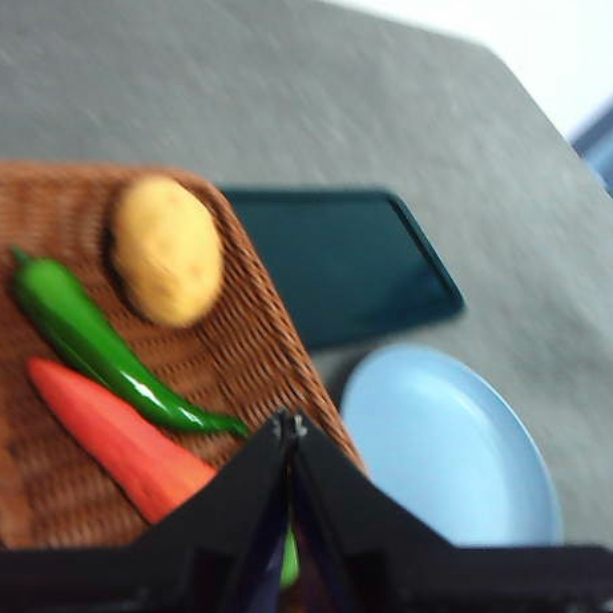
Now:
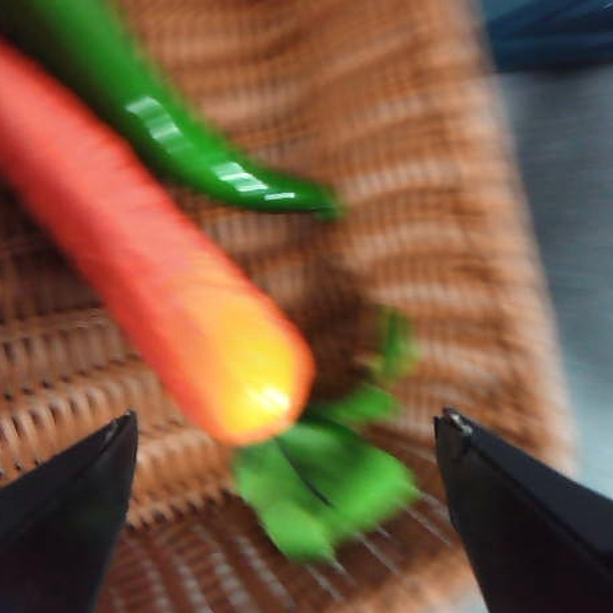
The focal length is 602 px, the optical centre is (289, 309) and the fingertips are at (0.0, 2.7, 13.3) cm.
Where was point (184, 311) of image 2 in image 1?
[179, 481]
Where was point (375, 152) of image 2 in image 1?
[262, 395]
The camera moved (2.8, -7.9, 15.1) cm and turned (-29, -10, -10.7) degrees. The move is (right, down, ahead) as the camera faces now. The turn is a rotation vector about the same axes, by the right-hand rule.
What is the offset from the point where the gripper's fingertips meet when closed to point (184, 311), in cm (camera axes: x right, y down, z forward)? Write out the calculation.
Same point in image 1: (179, 481)
Lens distortion: small
Corrected for the turn = (179, 481) rotated by (29, 10, 10.7) degrees = (287, 157)
Parallax in y = 157 − 311 = -154 px
Pixels from centre = 157 − 309 = -152 px
Depth = (focal length × move down − pixels from centre × move ahead) ÷ parallax = (602 × (-7.9) − (-152) × 15.1) ÷ (-154) = (-4755.8 − (-2295.2)) ÷ (-154) = -2460.6 ÷ (-154) = 16.0 cm
Right of the camera = (x − centre x) × depth ÷ focal length = (184 − 289) × 16.0 ÷ 602 = -2.8 cm
Down from the camera = (y − centre y) × depth ÷ focal length = (311 − 309) × 16.0 ÷ 602 = 0.1 cm
Offset = (right, down, depth) − fingertips = (-2.8, 0.1, 16.0) − (0.0, 2.7, 13.3) = (-2.8, -2.6, 2.7) cm
Would the fingertips close on that exact spot? no
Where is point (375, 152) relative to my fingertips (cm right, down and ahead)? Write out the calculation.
Same point in image 1: (262, 395)
Lens distortion: small
Corrected for the turn = (262, 395) rotated by (29, 10, 10.7) degrees = (385, 83)
Parallax in y = 83 − 152 = -69 px
Pixels from centre = 83 − 309 = -226 px
Depth = (focal length × move down − pixels from centre × move ahead) ÷ parallax = (602 × (-7.9) − (-226) × 15.1) ÷ (-69) = (-4755.8 − (-3412.6)) ÷ (-69) = -1343.2 ÷ (-69) = 19.5 cm
Right of the camera = (x − centre x) × depth ÷ focal length = (375 − 289) × 19.5 ÷ 602 = 2.8 cm
Down from the camera = (y − centre y) × depth ÷ focal length = (152 − 309) × 19.5 ÷ 602 = -5.1 cm
Offset = (right, down, depth) − fingertips = (2.8, -5.1, 19.5) − (0.0, 2.7, 13.3) = (2.8, -7.8, 6.2) cm
Would the fingertips close on that exact spot? no
